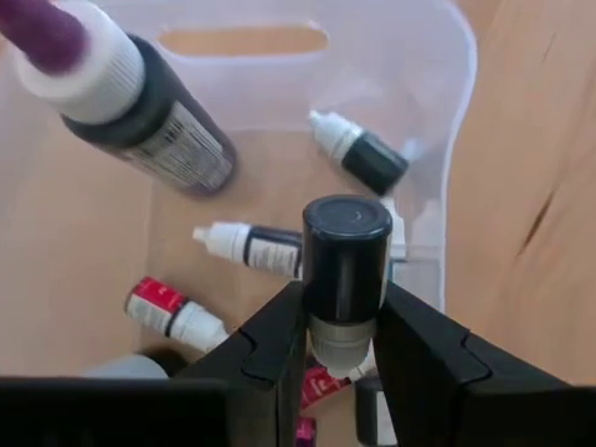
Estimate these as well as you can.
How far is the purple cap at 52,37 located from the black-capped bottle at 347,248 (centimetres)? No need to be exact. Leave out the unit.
8

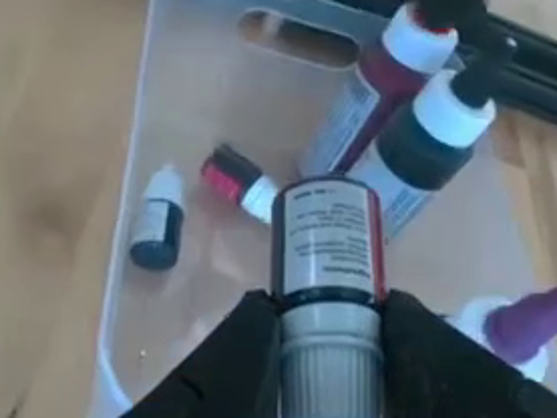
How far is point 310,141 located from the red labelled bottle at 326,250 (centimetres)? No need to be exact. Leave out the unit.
25

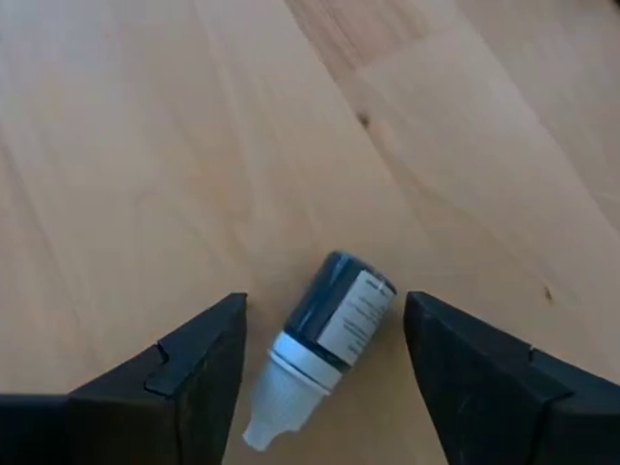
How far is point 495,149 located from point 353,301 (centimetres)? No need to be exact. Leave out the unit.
7

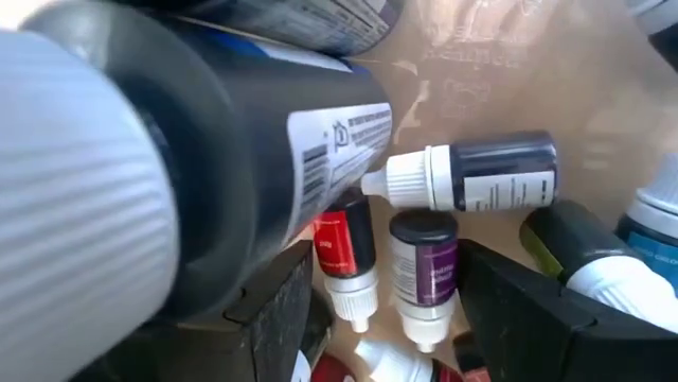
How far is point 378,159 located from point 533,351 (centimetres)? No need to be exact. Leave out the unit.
7

